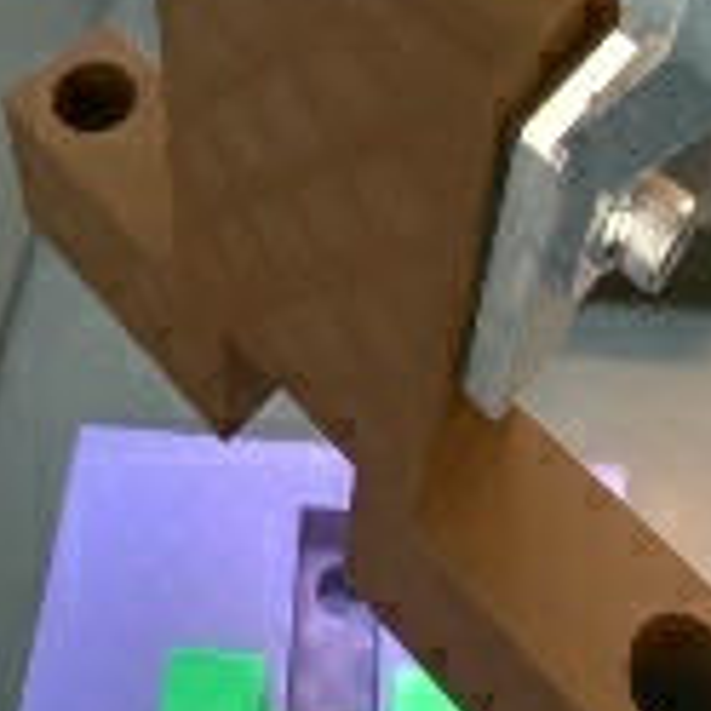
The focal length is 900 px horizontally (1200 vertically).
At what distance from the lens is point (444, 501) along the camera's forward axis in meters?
0.17

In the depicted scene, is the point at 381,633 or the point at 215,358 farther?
the point at 381,633

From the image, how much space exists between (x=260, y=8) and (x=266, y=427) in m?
0.33

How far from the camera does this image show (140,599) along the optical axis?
0.34 meters

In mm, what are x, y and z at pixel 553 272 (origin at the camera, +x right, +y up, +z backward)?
(26, 8, -123)

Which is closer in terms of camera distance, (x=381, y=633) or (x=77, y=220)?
(x=77, y=220)

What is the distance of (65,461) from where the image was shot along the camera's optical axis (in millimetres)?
438

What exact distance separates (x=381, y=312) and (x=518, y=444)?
47 millimetres

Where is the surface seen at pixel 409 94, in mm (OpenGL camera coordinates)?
(7, 25, -117)

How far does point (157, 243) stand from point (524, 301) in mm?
96

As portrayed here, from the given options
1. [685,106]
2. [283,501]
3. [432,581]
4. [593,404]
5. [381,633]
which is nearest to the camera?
[685,106]

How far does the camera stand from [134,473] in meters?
0.37

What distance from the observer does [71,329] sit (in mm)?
478

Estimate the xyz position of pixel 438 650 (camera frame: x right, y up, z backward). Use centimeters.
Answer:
(1.6, -4.4, -17.7)

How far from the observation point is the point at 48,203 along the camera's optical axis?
21.9cm

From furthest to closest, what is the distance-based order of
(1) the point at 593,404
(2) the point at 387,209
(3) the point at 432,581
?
(1) the point at 593,404 > (3) the point at 432,581 > (2) the point at 387,209

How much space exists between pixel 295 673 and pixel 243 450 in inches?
2.88

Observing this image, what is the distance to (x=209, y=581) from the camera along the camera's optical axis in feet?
1.14

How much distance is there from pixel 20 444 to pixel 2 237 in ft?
0.32

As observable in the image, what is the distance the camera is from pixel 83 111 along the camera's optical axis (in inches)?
8.89

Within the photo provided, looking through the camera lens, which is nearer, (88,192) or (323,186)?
(323,186)

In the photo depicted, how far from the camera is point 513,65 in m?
0.11
